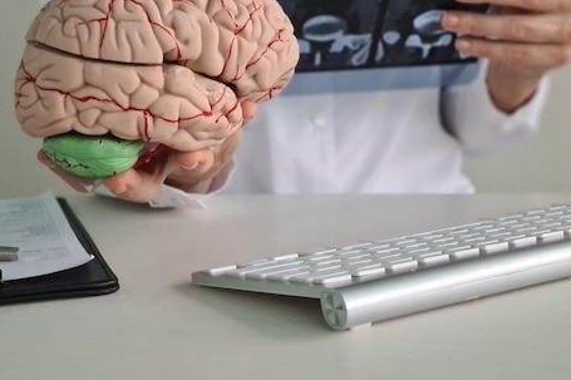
Operator: The green cerebellum is how far from the camera? Use a full sentence.
Robot: The z-distance from the camera to the green cerebellum is 86.6 cm.
